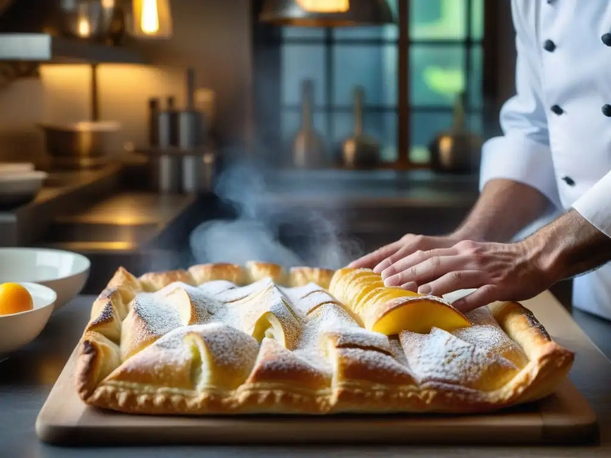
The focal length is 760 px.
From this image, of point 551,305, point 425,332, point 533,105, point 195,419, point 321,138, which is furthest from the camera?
point 321,138

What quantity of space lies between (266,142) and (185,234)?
5.17 feet

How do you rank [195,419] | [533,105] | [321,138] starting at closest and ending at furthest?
[195,419] → [533,105] → [321,138]

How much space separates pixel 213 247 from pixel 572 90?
4.00 ft

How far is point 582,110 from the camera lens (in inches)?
61.9

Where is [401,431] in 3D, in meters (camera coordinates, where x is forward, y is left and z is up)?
(0.85, -0.11, -0.23)

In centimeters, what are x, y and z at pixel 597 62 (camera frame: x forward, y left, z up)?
(152, -58, 33)

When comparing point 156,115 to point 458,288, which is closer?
point 458,288

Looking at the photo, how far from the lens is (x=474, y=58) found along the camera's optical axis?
4949 millimetres

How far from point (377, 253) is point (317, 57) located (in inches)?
147

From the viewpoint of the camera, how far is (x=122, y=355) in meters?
0.98

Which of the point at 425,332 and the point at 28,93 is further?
the point at 28,93

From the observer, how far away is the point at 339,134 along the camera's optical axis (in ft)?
16.5

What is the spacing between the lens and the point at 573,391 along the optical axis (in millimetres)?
944

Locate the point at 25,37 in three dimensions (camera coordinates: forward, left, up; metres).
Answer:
(2.54, 0.93, 0.64)

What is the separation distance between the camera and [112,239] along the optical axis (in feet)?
9.34

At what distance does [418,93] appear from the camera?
4969mm

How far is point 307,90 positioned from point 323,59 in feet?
1.23

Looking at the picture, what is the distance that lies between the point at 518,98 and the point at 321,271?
816 millimetres

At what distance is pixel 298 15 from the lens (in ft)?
7.63

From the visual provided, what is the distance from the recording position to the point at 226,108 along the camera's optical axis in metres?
4.69

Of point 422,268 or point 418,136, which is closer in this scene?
point 422,268

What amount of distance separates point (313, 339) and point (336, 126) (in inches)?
161
